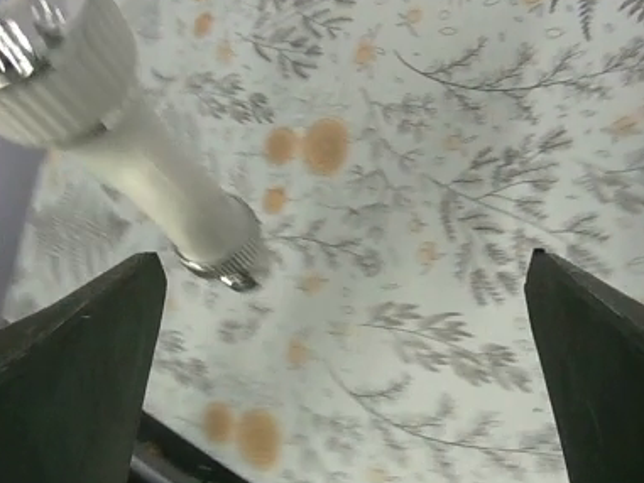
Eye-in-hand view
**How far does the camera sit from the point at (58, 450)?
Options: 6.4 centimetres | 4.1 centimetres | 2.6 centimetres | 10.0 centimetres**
10.0 centimetres

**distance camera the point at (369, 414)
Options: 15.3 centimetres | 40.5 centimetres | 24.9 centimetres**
40.5 centimetres

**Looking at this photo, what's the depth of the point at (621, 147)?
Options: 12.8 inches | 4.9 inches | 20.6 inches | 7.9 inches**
12.8 inches

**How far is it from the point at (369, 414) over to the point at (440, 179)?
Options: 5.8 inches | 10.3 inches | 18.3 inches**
5.8 inches

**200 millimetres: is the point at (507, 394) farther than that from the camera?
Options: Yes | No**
Yes

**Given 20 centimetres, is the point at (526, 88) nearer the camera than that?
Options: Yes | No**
No

